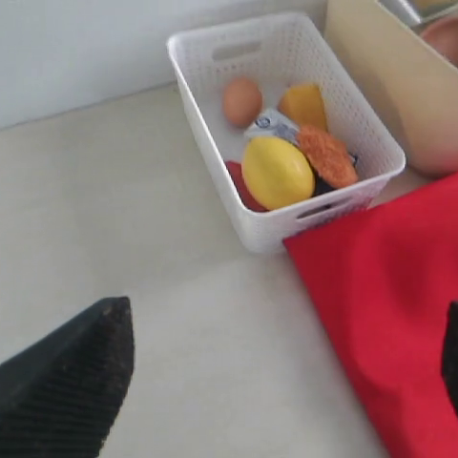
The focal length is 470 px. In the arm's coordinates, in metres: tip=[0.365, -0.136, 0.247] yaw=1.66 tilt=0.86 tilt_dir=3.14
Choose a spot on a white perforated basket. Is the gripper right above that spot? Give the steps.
White perforated basket: at (277, 50)
Spot straight below the gripper: (253, 421)
Offset right in the picture ≈ 0.011 m
Offset up in the picture ≈ 0.357 m
Picture right, in the arm's axes = (cos(yaw), sin(yaw)) = (cos(1.66), sin(1.66)) = (-0.089, 0.996)
Picture up, in the arm's axes = (-sin(yaw), cos(yaw)) = (-0.996, -0.089)
Move = offset right * picture right + offset up * picture up = 0.011 * (-0.089, 0.996) + 0.357 * (-0.996, -0.089) = (-0.357, -0.021) m
Goal = tip + move = (0.365, -0.136) + (-0.357, -0.021) = (0.008, -0.157) m
Length of the move = sqrt((-0.357)^2 + (-0.021)^2) = 0.358 m
Lined up (within 0.02 m)? 0.358 >= 0.02, so no
